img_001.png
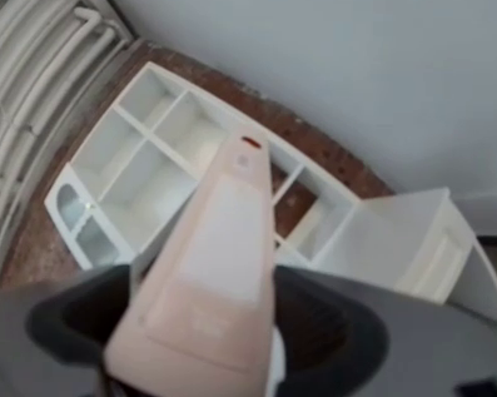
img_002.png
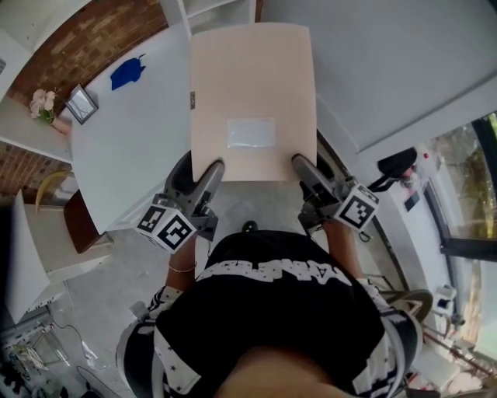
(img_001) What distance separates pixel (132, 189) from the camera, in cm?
around 82.6 centimetres

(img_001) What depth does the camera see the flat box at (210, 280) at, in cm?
around 8.4 centimetres

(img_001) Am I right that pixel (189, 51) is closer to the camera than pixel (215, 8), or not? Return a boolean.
false

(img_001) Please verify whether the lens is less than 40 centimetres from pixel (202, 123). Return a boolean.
false

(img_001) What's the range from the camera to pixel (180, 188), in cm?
around 90.6 centimetres

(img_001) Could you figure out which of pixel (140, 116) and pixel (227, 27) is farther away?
pixel (140, 116)

